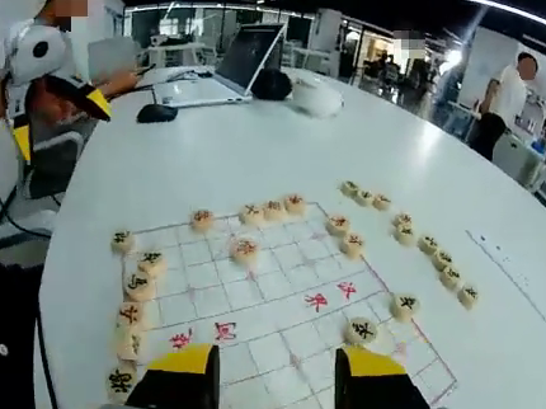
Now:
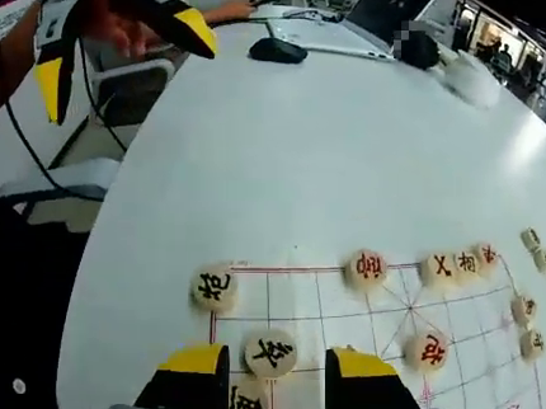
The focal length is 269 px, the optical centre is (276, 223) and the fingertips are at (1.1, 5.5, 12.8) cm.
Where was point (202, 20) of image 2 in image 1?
[102, 97]
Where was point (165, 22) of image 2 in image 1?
[82, 100]
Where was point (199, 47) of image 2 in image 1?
[104, 115]
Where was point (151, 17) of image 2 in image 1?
[73, 97]
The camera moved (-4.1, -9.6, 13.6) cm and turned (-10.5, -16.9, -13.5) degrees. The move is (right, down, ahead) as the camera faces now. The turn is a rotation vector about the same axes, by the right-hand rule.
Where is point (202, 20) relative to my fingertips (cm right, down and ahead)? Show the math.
In image 1: (102, 97)
Lens distortion: too large to triangulate
Estimated depth ≈ 14.5 cm
Right of the camera ≈ -5.3 cm
Down from the camera ≈ -14.4 cm
From the fingertips = (right, down, depth) - fingertips = (-5.3, -14.4, 14.5) - (1.1, 5.5, 12.8) = (-6.4, -19.9, 1.7) cm
Would the fingertips close on that exact spot? no
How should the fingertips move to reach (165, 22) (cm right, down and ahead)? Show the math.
In image 1: (82, 100)
Lens distortion: too large to triangulate
Estimated depth ≈ 14.4 cm
Right of the camera ≈ -8.2 cm
Down from the camera ≈ -14.9 cm
From the fingertips = (right, down, depth) - fingertips = (-8.2, -14.9, 14.4) - (1.1, 5.5, 12.8) = (-9.3, -20.4, 1.6) cm
Would the fingertips close on that exact spot? no
